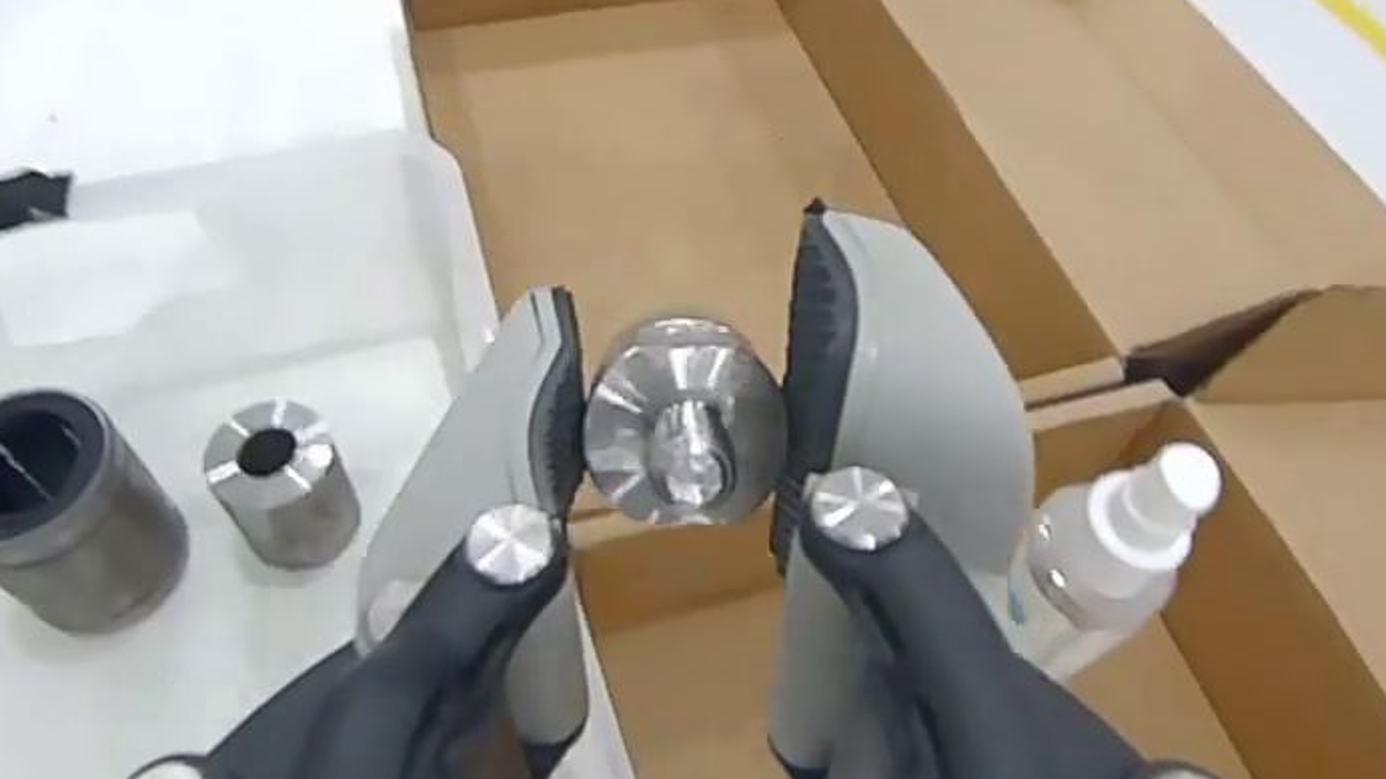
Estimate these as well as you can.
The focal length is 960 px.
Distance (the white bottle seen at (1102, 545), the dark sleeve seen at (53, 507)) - 27.9 cm
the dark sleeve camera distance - 26.1 cm
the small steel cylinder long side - 6.2 cm
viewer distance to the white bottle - 23.5 cm
